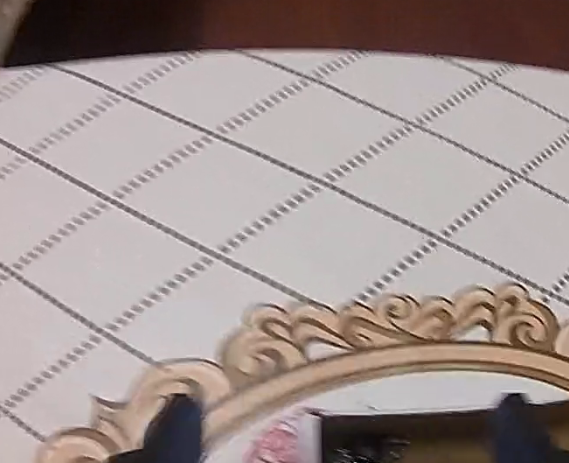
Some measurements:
[INFO] viewer distance to the point at x=350, y=135: 28 cm
[INFO] camera range to the point at x=251, y=19: 94 cm
[INFO] depth order the point at x=510, y=287 vs the point at x=239, y=116 - farther: the point at x=239, y=116
[INFO] range to the point at x=63, y=306: 24 cm
[INFO] camera-to-point at x=347, y=220 distance: 25 cm
